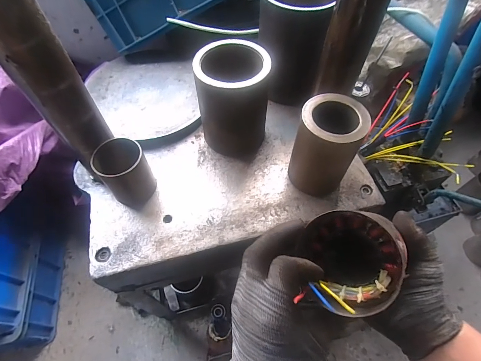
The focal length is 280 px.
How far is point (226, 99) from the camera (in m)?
0.40
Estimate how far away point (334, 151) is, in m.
0.37
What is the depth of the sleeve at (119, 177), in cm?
42.4
